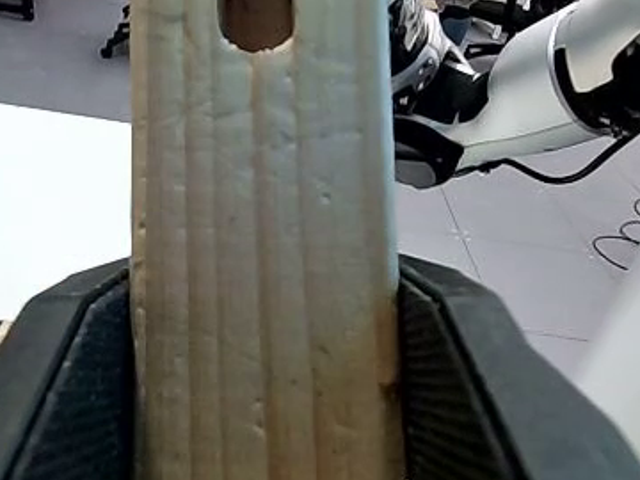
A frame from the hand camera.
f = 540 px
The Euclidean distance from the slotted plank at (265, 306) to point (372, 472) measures 3 cm.
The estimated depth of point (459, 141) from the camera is 36 cm.
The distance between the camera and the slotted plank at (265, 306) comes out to 8 cm.
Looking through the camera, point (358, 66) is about 8 cm away.
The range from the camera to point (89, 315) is 7 cm.
